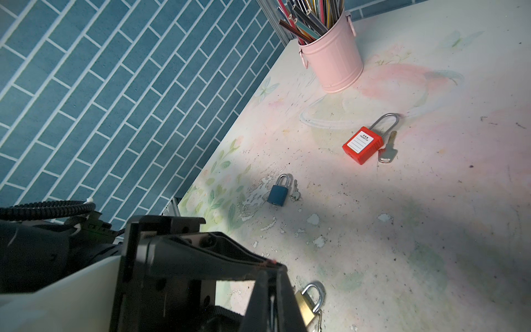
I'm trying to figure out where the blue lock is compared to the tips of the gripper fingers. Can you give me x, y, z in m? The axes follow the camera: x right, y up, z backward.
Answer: (0.019, 0.019, -0.272)
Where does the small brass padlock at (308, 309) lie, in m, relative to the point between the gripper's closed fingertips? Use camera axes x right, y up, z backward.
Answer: (0.051, -0.114, -0.148)
